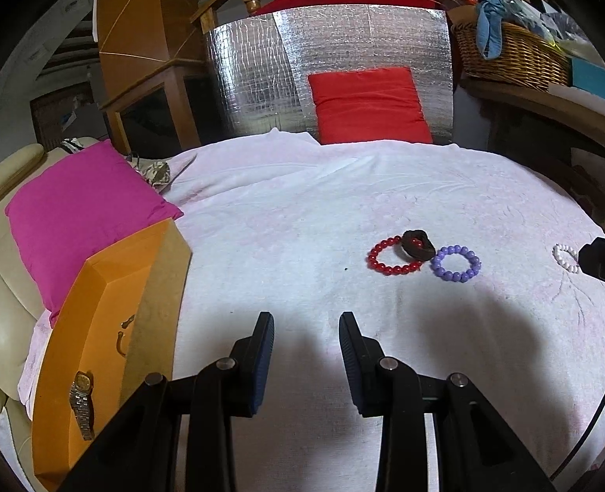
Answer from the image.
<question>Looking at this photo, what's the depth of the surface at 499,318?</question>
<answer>16.1 cm</answer>
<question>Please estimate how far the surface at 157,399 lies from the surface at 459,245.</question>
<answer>31.0 cm</answer>
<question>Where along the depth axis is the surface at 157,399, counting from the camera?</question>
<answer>5.4 cm</answer>
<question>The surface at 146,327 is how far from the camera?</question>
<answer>17.2 cm</answer>
